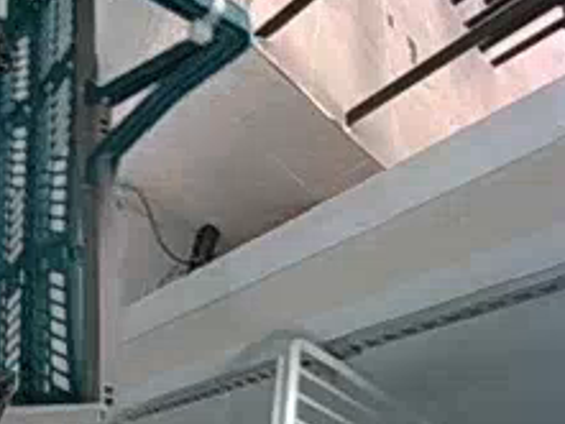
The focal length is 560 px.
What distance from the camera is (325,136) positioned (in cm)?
122.6

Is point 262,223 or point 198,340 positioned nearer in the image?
point 198,340

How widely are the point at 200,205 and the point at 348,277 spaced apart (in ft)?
3.644

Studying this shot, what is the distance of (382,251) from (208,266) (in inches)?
5.18

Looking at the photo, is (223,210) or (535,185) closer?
(535,185)

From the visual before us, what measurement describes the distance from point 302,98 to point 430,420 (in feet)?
2.650

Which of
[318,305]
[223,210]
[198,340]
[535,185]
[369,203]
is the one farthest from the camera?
[223,210]

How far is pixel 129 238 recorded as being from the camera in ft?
4.367

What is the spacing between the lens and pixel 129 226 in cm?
135.0

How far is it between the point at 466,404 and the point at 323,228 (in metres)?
0.215

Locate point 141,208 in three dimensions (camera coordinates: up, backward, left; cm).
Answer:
(1.0, -139.8, 36.4)

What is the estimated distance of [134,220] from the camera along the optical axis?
1365mm

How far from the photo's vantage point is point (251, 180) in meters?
1.338

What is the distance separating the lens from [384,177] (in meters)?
0.313

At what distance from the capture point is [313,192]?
1353 millimetres

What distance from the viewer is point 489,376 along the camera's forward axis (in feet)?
1.334

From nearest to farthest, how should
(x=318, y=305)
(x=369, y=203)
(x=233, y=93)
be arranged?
(x=369, y=203) → (x=318, y=305) → (x=233, y=93)

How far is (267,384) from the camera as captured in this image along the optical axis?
0.451m

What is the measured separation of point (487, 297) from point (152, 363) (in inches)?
10.37

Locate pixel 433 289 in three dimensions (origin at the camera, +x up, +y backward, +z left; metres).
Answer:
(-0.046, -0.338, -0.086)

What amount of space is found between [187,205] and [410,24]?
3.507 ft

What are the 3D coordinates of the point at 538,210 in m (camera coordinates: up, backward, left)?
(0.001, -0.284, -0.121)

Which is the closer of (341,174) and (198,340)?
(198,340)
